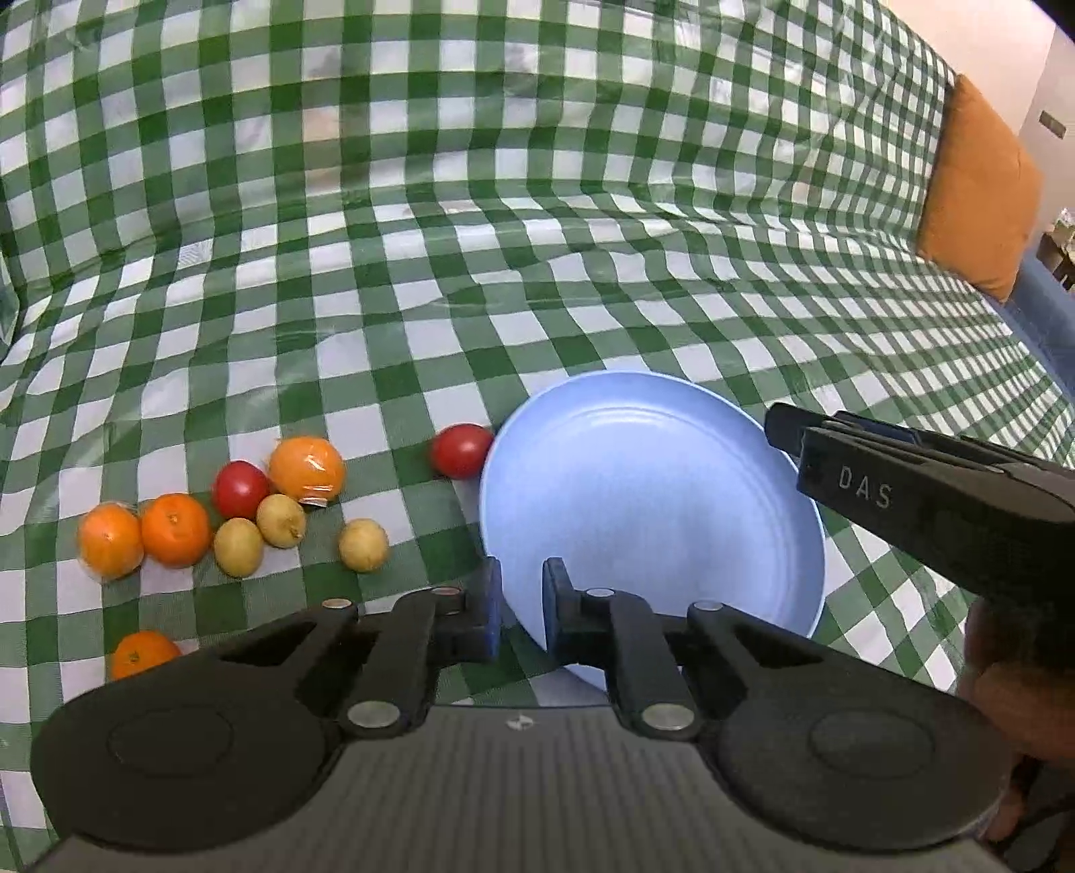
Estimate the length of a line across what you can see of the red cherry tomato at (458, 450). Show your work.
True span ≈ 3.0 cm
Endpoints: (448, 477), (469, 424)
Apparent span = √((469 - 448)² + (477 - 424)²) = 57 px
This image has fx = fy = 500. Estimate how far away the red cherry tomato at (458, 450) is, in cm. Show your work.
Depth = focal length × true span / apparent span = 500 × 3.0 / 57 = 26.3 cm
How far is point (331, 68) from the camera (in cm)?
30.4
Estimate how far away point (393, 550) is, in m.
0.24
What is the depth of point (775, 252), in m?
0.49
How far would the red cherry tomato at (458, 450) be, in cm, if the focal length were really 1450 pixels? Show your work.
Depth = focal length × true span / apparent span = 1450 × 3.0 / 57 = 76.3 cm
